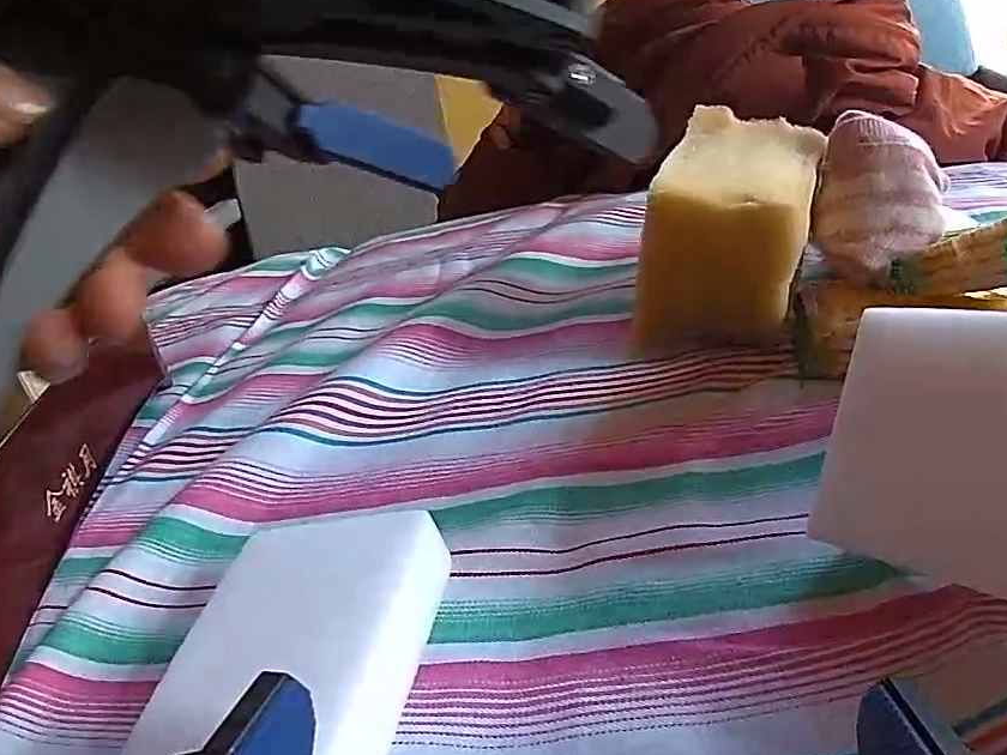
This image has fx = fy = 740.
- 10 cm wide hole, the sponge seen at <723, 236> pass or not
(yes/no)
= Yes
